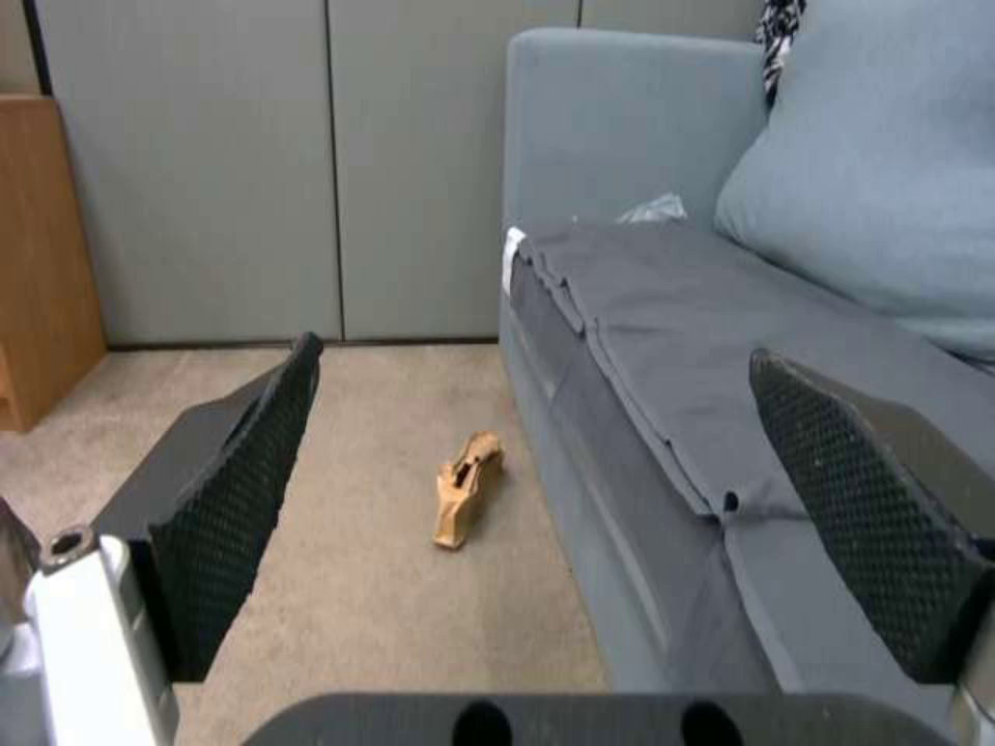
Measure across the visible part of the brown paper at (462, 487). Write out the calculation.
True size ≈ 7.3 cm
Opposite edges: (438, 475), (482, 497)
Size in the image = √((482 − 438)² + (497 − 475)²) = 49 px
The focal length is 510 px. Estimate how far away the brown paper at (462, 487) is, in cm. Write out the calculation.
Depth = focal length × true size / size in the image = 510 × 7.3 / 49 = 76.0 cm
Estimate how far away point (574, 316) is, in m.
0.570
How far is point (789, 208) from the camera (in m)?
0.772
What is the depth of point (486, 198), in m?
1.220
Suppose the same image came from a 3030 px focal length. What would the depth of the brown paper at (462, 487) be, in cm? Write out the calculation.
Depth = focal length × true size / size in the image = 3030 × 7.3 / 49 = 451.4 cm
